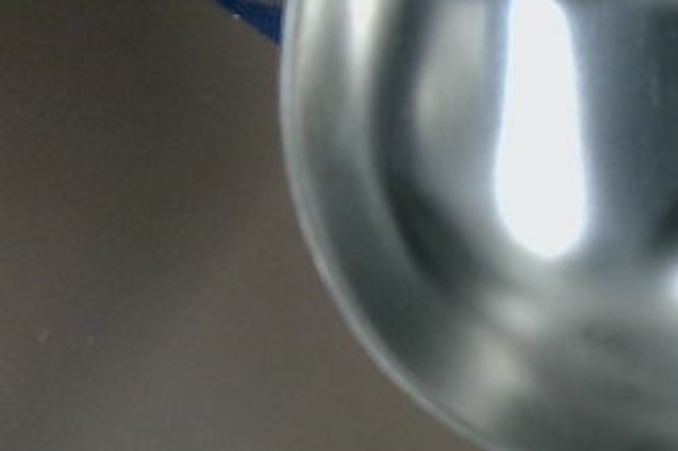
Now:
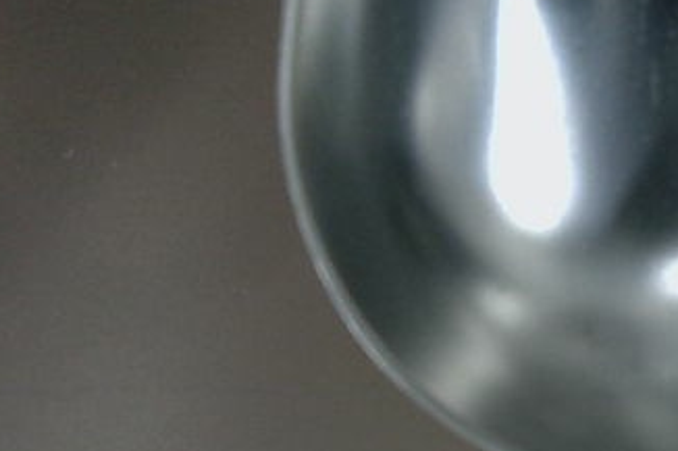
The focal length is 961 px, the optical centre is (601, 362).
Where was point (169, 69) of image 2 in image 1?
[135, 236]
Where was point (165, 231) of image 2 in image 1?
[152, 399]
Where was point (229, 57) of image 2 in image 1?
[195, 214]
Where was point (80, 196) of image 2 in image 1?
[60, 376]
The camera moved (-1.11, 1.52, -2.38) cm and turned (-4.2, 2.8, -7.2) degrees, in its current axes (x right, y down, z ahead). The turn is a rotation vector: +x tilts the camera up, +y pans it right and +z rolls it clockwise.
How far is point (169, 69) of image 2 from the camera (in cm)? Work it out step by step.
In image 1: (135, 236)
Lens distortion: small
Corrected for the turn = (135, 236) rotated by (4.2, -2.8, 7.2) degrees = (93, 96)
Shift in x = 93 - 169 = -76 px
Pixels from centre = 93 - 601 = -508 px
Depth = (focal length * move right - pixels from centre * move ahead) / shift = (961 * (-1.11) - (-508) * (-2.38)) / (-76) = (-1066.71 - 1209.04) / (-76) = -2275.75 / (-76) = 29.9 cm
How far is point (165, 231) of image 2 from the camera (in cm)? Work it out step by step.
In image 1: (152, 399)
Lens distortion: small
Corrected for the turn = (152, 399) rotated by (4.2, -2.8, 7.2) degrees = (96, 268)
Shift in x = 96 - 165 = -69 px
Pixels from centre = 96 - 601 = -505 px
Depth = (focal length * move right - pixels from centre * move ahead) / shift = (961 * (-1.11) - (-505) * (-2.38)) / (-69) = (-1066.71 - 1201.9) / (-69) = -2268.61 / (-69) = 32.9 cm
